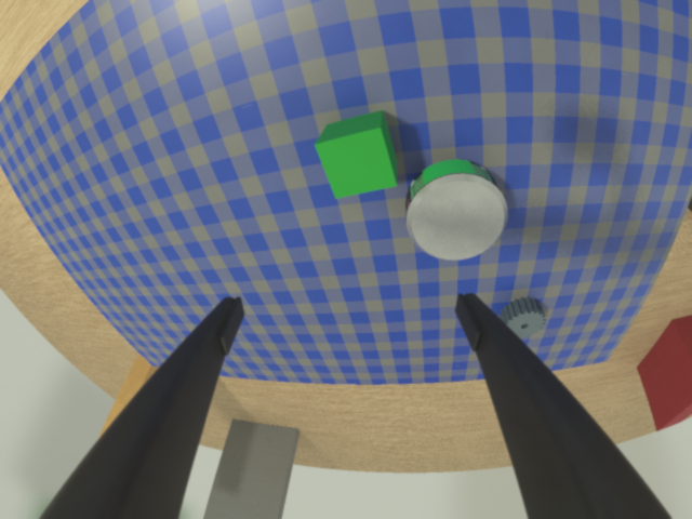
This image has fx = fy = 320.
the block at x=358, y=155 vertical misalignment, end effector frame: up by 0.041m
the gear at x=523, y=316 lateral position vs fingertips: right by 0.201m
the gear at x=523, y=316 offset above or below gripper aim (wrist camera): down by 0.132m
